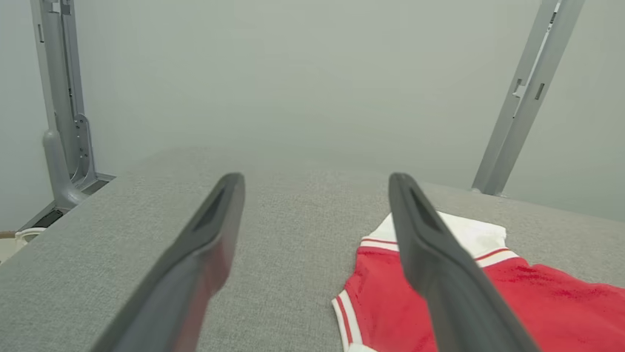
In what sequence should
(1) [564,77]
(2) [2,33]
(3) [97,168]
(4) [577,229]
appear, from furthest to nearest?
(3) [97,168] → (1) [564,77] → (2) [2,33] → (4) [577,229]

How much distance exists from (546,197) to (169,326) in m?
0.960

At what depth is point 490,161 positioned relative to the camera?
2.686ft

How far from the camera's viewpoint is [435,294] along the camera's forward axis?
76 mm

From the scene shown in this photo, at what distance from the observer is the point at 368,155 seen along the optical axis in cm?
84.1

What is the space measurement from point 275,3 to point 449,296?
2.469 ft

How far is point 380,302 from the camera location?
291 mm

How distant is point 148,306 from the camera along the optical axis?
6.4cm

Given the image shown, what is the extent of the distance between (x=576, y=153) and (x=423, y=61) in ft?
1.303

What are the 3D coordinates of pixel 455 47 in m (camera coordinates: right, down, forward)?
(0.286, -0.259, 0.717)

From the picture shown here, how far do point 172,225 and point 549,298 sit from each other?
0.362 metres

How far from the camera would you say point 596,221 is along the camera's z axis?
0.503 meters

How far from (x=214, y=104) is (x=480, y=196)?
596 millimetres

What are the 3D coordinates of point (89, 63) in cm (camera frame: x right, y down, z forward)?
(-52.3, -26.5, 81.6)

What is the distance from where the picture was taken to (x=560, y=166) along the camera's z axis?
0.802m

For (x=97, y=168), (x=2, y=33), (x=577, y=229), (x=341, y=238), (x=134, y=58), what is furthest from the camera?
(x=97, y=168)

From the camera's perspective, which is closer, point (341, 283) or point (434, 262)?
point (434, 262)

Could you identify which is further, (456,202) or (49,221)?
(49,221)

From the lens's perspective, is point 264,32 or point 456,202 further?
point 264,32

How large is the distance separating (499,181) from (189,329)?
895 mm

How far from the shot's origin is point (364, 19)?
0.712 m

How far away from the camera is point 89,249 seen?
324mm

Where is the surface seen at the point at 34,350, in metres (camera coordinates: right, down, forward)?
(-0.189, 0.119, 0.236)
